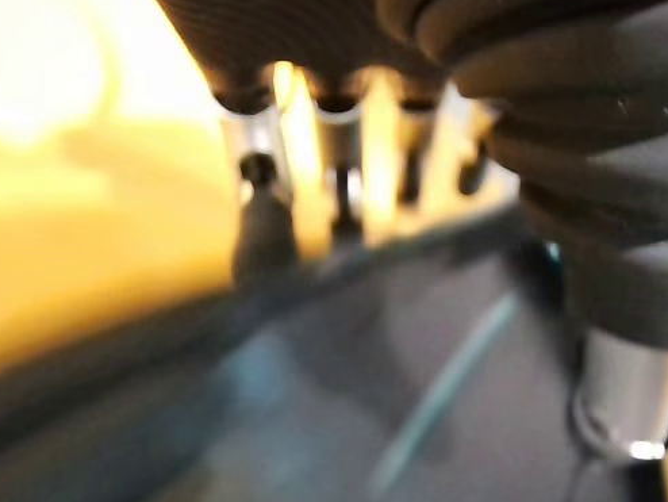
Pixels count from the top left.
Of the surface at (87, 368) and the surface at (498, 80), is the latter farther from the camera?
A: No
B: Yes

A

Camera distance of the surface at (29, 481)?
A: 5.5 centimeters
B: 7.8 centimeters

B

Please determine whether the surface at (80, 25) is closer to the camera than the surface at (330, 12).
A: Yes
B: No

B

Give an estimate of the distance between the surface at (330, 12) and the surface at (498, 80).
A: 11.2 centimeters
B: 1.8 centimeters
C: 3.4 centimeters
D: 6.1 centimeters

C

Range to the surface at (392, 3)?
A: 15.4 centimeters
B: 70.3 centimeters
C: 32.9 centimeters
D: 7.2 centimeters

D

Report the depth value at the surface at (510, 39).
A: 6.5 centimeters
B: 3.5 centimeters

A

